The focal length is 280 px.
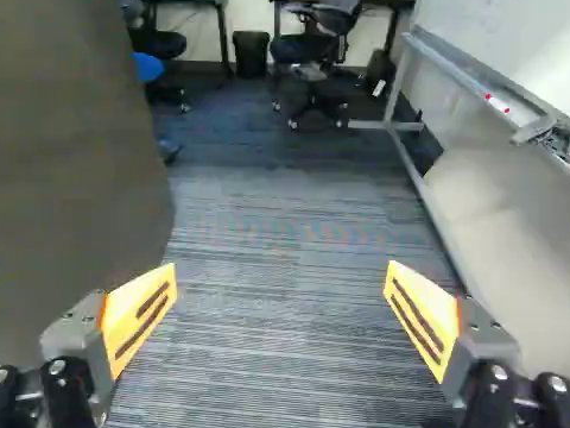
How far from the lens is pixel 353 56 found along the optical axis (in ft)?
9.86

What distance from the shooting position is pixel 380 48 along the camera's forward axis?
292.4cm

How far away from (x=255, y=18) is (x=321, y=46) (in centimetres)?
134.0

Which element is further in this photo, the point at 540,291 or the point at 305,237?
the point at 305,237

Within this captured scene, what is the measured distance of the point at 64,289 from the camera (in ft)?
2.07

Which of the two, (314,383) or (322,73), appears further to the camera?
(322,73)

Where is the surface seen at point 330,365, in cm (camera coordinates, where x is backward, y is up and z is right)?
(-95.1, -49.3, 14.7)

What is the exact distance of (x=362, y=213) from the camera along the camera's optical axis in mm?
1492

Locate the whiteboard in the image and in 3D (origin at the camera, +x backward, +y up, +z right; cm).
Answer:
(559, 10), at (-69.2, 50.6, 68.2)

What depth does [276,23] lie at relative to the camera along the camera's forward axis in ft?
9.14

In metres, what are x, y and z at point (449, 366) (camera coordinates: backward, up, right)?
(-0.124, -0.064, 0.069)

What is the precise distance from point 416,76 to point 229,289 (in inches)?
85.81

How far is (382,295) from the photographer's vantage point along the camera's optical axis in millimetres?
1146

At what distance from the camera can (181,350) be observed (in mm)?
958

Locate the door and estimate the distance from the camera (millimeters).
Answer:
[13, 99], 484 millimeters

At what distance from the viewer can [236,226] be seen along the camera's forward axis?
1388 mm

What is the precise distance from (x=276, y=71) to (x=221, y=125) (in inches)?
49.83

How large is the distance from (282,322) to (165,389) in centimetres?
42.1

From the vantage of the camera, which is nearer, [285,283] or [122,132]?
[122,132]
